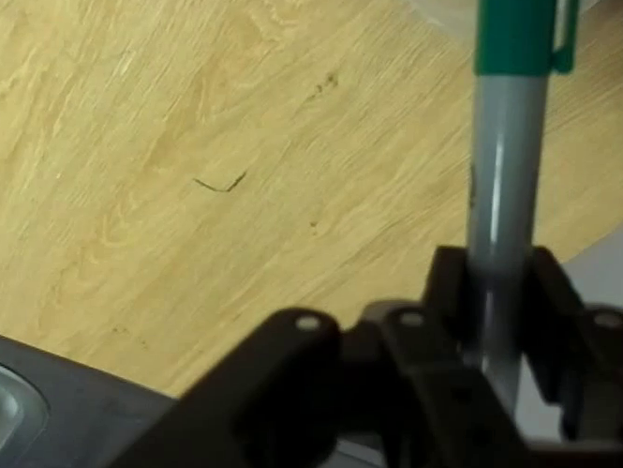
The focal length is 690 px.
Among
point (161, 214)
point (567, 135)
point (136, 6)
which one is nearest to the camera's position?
point (136, 6)

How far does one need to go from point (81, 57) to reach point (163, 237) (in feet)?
0.561

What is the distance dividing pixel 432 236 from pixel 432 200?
4.2 cm

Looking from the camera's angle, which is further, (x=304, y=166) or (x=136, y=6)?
(x=304, y=166)

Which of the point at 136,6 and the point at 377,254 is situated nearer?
the point at 136,6

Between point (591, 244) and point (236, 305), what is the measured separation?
1.037 feet

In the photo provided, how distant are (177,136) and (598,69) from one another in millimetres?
292

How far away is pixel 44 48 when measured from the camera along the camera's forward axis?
0.448 m

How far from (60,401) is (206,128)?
439 mm

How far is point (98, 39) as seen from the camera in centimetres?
44.1

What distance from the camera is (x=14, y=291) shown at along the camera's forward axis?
0.631 meters

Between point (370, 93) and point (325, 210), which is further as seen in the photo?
point (325, 210)

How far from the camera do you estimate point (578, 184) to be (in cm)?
51.6

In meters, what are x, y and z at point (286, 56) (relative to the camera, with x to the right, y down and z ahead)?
(-0.016, -0.114, 0.444)

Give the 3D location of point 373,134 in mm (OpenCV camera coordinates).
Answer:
(44, -71, 487)

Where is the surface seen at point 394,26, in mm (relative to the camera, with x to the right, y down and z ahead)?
(52, -129, 424)

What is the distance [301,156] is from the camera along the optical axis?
0.505m

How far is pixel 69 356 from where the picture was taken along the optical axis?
2.305ft

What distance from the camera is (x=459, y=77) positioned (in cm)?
44.8

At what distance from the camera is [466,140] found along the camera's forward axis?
0.487 meters

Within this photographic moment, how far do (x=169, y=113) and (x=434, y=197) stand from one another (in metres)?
0.207

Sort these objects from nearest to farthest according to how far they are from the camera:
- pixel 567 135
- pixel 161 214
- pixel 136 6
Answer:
pixel 136 6, pixel 567 135, pixel 161 214

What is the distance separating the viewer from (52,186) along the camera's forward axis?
0.536 meters
